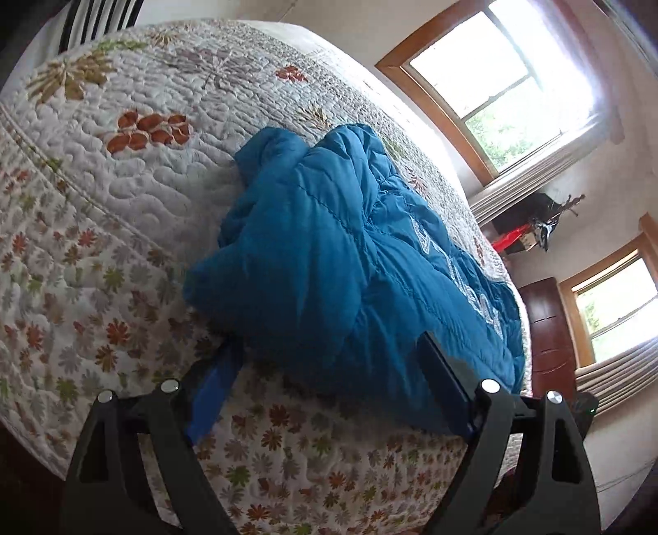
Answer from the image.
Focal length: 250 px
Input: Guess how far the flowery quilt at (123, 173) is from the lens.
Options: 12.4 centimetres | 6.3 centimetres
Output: 12.4 centimetres
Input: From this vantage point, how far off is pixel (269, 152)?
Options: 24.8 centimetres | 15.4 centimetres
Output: 15.4 centimetres
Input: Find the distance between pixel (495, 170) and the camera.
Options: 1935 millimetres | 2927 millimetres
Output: 1935 millimetres
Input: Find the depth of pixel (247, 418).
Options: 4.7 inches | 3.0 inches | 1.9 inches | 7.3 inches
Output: 4.7 inches
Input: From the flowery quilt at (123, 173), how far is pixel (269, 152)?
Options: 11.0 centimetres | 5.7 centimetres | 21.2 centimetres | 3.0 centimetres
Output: 11.0 centimetres
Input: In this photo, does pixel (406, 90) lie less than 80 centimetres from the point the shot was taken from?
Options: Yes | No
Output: No
